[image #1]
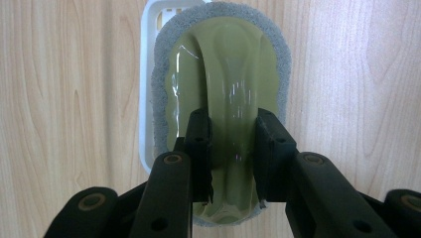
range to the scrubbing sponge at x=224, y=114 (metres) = 0.09
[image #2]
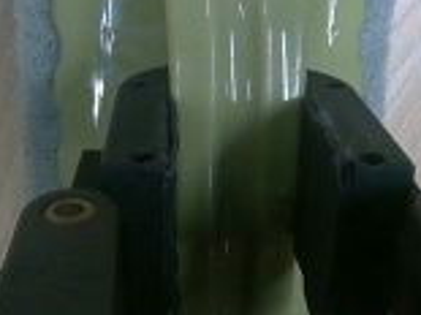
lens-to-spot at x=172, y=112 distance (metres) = 0.09
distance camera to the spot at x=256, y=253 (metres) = 0.10
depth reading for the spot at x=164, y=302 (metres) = 0.08
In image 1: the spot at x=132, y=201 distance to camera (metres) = 0.07
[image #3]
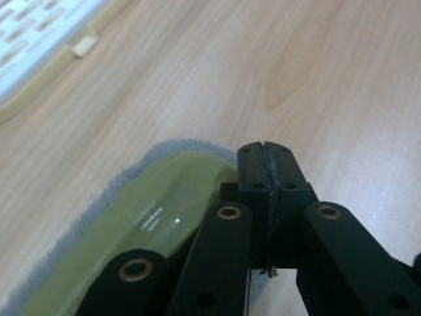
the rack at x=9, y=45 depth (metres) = 0.18
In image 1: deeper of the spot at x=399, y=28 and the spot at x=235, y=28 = spot at x=399, y=28
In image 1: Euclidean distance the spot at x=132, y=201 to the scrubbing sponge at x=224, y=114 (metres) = 0.05
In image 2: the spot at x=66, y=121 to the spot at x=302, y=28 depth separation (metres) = 0.03
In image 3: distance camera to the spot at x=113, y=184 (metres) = 0.15
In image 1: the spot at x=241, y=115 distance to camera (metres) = 0.09
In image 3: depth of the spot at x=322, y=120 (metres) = 0.16
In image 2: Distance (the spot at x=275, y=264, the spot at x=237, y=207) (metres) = 0.01
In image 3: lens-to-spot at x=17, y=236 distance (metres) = 0.14
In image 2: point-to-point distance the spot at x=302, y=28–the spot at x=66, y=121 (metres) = 0.06
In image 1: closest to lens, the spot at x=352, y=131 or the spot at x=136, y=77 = spot at x=352, y=131
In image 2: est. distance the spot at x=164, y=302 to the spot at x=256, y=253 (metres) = 0.02
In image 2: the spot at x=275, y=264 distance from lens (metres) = 0.10
